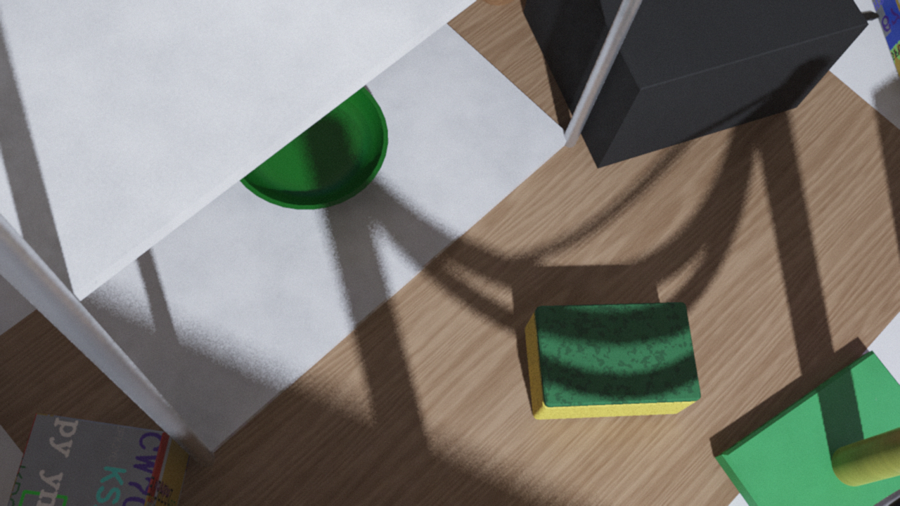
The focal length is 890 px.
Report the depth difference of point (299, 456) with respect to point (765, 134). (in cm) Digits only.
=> -11.1
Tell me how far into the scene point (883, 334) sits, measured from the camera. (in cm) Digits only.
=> 56.7
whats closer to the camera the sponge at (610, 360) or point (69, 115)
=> point (69, 115)
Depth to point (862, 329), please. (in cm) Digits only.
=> 56.7
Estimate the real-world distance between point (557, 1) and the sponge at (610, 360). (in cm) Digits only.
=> 23.4
